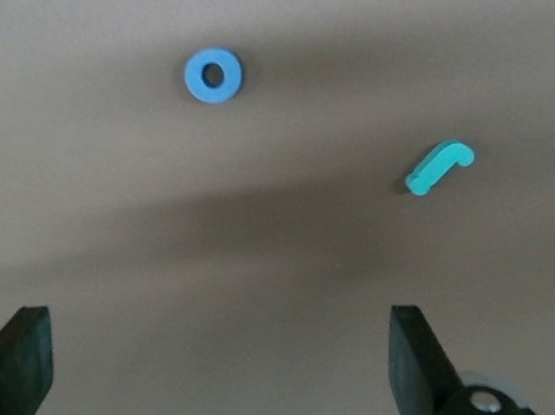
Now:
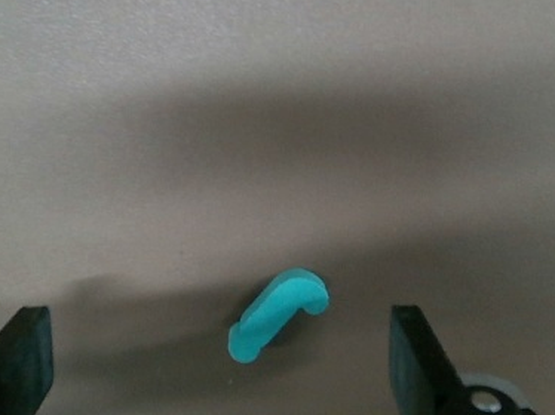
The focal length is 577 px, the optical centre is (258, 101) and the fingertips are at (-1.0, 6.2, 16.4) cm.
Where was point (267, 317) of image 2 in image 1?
[433, 169]
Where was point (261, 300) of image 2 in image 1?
[429, 158]
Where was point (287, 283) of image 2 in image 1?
[447, 148]
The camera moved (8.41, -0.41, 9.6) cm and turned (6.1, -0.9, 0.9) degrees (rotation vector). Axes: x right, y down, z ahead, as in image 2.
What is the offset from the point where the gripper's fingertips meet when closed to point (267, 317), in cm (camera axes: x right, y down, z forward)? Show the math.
Match in image 1: (433, 169)
Lens distortion: small
Corrected for the turn = (433, 169) rotated by (-6.1, 0.9, -0.9) degrees = (448, 230)
Shift in x = 448 - 267 = 181 px
Pixels from centre = 448 - 258 = 190 px
Depth = (focal length * move right - pixels from centre * move ahead) / shift = (577 * 8.41 - 190 * 9.6) / 181 = (4852.57 - 1824) / 181 = 3028.57 / 181 = 16.7 cm
Right of the camera = (x - centre x) * depth / focal length = (267 - 258) * 16.7 / 577 = 0.3 cm
Down from the camera = (y - centre y) * depth / focal length = (317 - 101) * 16.7 / 577 = 6.3 cm
Offset = (right, down, depth) - fingertips = (0.3, 6.3, 16.7) - (-1.0, 6.2, 16.4) = (1.3, 0.1, 0.3) cm
Between the fingers? yes
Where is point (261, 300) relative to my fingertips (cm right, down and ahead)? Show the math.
Match in image 1: (429, 158)
Lens distortion: small
Corrected for the turn = (429, 158) rotated by (-6.1, 0.9, -0.9) degrees = (443, 219)
Shift in x = 443 - 261 = 182 px
Pixels from centre = 443 - 258 = 185 px
Depth = (focal length * move right - pixels from centre * move ahead) / shift = (577 * 8.41 - 185 * 9.6) / 182 = (4852.57 - 1776) / 182 = 3076.57 / 182 = 16.9 cm
Right of the camera = (x - centre x) * depth / focal length = (261 - 258) * 16.9 / 577 = 0.1 cm
Down from the camera = (y - centre y) * depth / focal length = (300 - 101) * 16.9 / 577 = 5.8 cm
Offset = (right, down, depth) - fingertips = (0.1, 5.8, 16.9) - (-1.0, 6.2, 16.4) = (1.1, -0.4, 0.5) cm
Between the fingers? maybe
